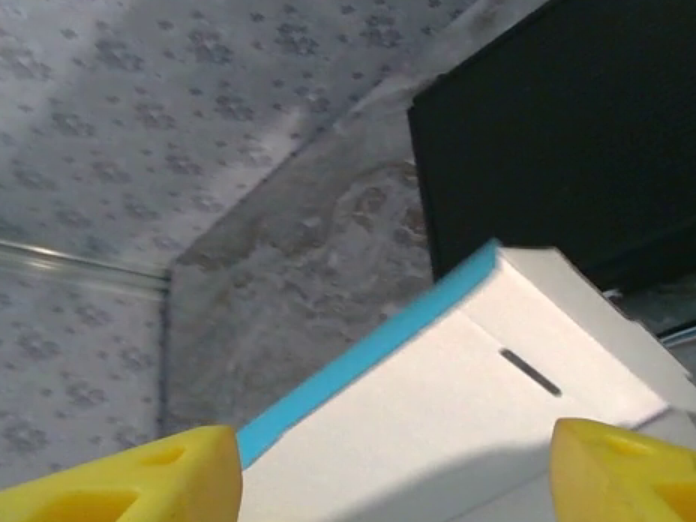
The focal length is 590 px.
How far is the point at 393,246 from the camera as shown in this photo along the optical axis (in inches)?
21.83

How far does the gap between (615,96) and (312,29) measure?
33.7cm

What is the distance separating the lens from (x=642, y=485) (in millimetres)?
68

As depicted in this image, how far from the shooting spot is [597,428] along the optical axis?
0.086 meters

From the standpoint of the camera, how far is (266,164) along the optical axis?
0.751 meters

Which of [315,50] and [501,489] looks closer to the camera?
[501,489]

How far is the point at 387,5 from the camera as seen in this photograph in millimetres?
562

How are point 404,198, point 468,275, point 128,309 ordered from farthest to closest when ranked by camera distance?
point 128,309 > point 404,198 > point 468,275

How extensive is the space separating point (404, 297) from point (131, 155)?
387mm

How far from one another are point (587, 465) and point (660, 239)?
26.8 centimetres

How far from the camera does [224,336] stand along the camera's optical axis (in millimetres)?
755

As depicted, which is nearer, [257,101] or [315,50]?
[315,50]

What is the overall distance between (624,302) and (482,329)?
20.3cm

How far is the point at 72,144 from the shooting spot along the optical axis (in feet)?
2.225

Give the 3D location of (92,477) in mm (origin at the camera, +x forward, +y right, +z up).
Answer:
(78, -32, -27)

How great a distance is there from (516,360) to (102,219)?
0.705 meters

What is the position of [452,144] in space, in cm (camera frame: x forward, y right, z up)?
(43.3, 7.9, 8.8)

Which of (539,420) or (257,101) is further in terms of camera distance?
(257,101)

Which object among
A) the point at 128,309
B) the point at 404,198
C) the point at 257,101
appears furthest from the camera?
the point at 128,309

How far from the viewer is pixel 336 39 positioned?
0.592m

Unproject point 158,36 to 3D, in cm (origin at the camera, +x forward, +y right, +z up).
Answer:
(56.4, -18.2, 21.6)

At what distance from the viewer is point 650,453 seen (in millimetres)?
76

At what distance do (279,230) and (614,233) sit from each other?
0.455 meters
